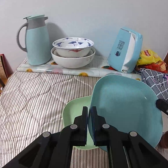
- range offset the teal thermos jug seen at <36, 41> behind the teal square plate seen at <126, 110>: 16.2 cm
- the light green plate seen at <74, 113> observed depth: 24.4 cm
- the surface at <86, 77> depth value: 35.8 cm
- spatial distance the teal thermos jug seen at <36, 41> to the surface at <66, 19>: 18.6 cm
- distance from camera to the surface at <88, 85>: 33.4 cm
- the light green plate seen at <74, 113>–the teal square plate seen at <126, 110> distance: 14.8 cm
- closer to camera (the surface at <58, 110> vs the surface at <45, 60>): the surface at <58, 110>
- straight-line distance the surface at <90, 64> to the surface at <88, 85>: 13.7 cm
